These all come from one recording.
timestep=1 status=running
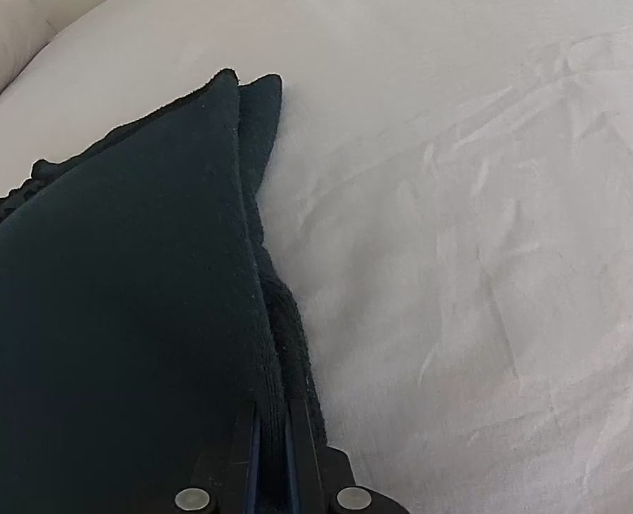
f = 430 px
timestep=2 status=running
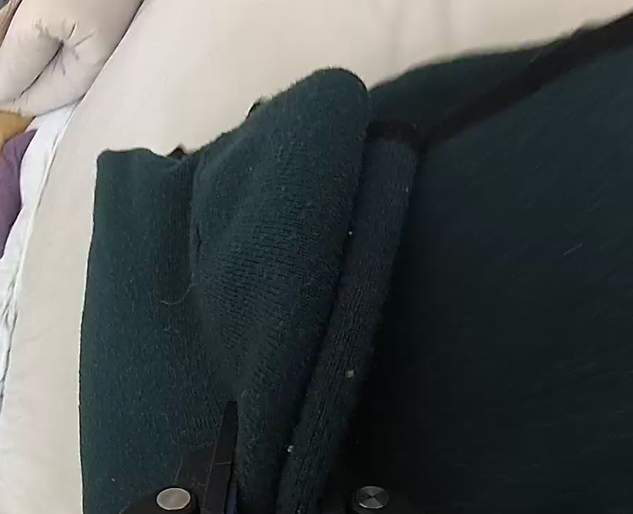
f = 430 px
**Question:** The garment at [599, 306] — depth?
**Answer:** 0.098 metres

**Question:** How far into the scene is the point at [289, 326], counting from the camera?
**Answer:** 0.103 metres

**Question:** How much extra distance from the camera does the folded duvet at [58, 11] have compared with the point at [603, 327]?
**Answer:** 0.620 metres

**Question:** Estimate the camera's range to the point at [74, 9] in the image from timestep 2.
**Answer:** 0.732 metres

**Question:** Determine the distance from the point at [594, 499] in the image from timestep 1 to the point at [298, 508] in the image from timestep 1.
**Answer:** 0.105 metres

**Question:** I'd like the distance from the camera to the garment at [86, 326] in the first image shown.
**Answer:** 0.171 metres

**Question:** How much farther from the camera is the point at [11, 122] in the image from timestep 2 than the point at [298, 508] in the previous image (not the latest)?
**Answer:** 1.080 metres

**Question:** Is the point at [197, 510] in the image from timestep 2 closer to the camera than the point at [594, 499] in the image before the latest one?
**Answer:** yes

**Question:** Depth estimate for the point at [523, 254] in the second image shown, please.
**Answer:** 0.115 metres

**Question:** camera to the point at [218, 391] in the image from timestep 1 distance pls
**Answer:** 0.139 metres

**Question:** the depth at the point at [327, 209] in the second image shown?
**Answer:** 0.110 metres

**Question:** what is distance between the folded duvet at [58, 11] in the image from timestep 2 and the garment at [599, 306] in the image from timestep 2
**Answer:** 1.030 metres

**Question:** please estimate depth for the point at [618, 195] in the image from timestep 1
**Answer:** 0.169 metres

